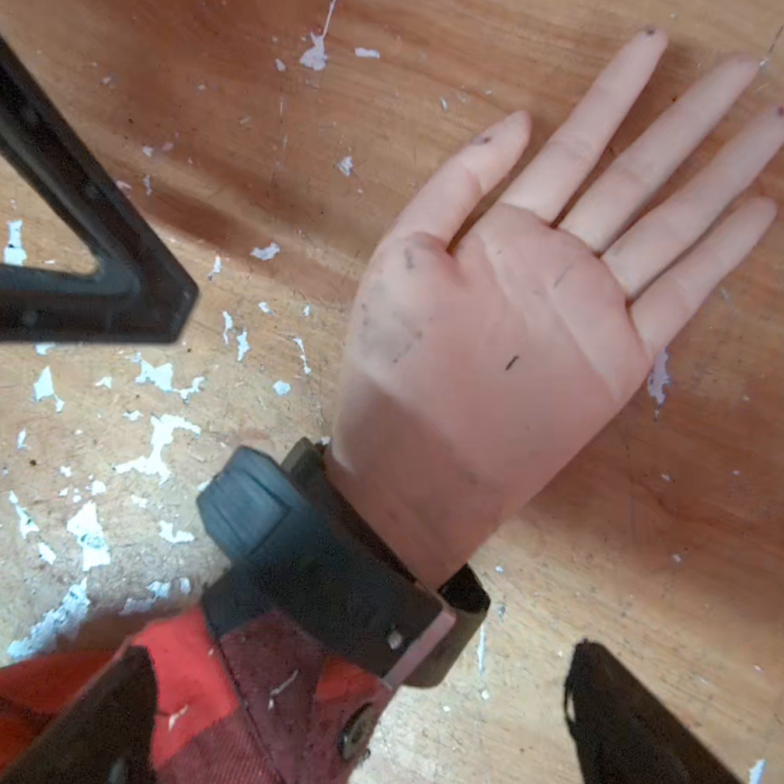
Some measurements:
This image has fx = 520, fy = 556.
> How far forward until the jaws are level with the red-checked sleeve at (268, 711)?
0.017m.
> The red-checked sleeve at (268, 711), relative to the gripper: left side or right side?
Left.
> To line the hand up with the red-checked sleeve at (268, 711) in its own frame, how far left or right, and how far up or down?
Left 0.024m, down 0.036m.
